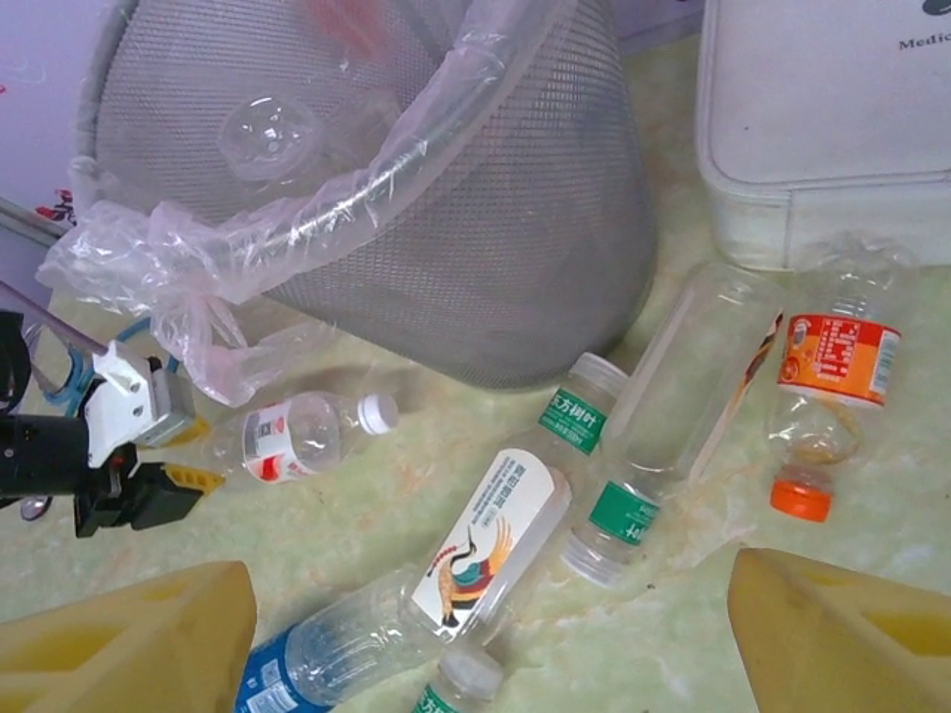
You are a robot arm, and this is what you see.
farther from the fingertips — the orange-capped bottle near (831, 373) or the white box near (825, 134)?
white box
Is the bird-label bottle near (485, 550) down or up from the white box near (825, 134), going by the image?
down
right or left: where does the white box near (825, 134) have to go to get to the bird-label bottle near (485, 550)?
left
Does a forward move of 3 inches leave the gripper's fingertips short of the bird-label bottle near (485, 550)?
yes
